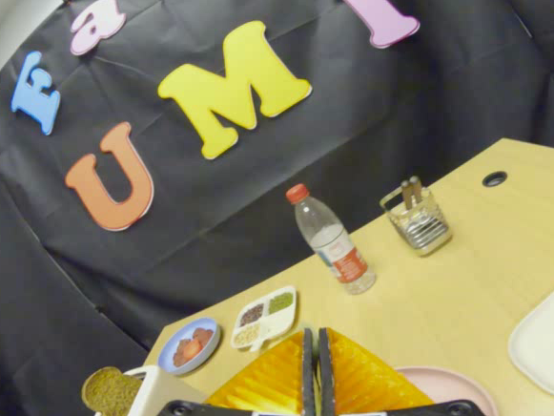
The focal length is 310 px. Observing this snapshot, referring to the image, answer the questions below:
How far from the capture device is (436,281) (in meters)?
0.408

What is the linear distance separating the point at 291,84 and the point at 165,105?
0.371 meters

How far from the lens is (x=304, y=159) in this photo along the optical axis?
822 millimetres

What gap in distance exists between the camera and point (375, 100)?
2.474ft

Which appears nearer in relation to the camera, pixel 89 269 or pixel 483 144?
pixel 483 144

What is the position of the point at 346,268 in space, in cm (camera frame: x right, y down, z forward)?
(11.2, 11.6, 49.1)

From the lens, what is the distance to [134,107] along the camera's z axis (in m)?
0.813

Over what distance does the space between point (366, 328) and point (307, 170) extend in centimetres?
53.0

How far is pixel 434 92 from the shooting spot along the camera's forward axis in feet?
2.378

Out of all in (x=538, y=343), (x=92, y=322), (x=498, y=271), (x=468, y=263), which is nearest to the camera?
(x=538, y=343)

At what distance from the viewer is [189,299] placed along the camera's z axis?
36.93 inches

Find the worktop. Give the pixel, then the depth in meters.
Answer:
(474, 275), 0.359 meters

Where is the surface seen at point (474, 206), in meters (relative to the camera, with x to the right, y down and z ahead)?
(0.378, 0.001, 0.506)

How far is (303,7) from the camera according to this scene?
69.4 centimetres

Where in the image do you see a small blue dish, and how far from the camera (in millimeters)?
(188, 346), 610 millimeters

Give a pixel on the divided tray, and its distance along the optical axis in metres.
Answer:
(264, 316), 0.596 metres

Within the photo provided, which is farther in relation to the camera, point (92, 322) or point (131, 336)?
point (131, 336)

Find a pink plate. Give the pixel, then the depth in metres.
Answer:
(464, 391), 0.203 metres

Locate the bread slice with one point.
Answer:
(112, 394)

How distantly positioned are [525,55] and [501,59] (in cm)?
10.7

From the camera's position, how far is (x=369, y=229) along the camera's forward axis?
0.732 metres

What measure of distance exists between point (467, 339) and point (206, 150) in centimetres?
78.7
